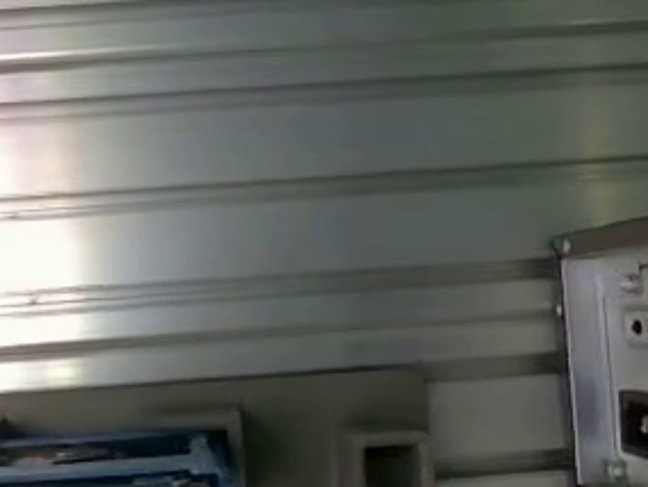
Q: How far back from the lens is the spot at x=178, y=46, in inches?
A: ~14.7 in
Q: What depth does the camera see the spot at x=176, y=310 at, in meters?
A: ~0.364 m
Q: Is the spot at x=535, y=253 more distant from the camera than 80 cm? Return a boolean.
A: False
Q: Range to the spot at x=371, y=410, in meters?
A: ~0.367 m
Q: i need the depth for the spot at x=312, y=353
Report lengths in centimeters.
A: ~37.1 cm
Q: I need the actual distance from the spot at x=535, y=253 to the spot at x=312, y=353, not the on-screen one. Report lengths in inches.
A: ~4.0 in
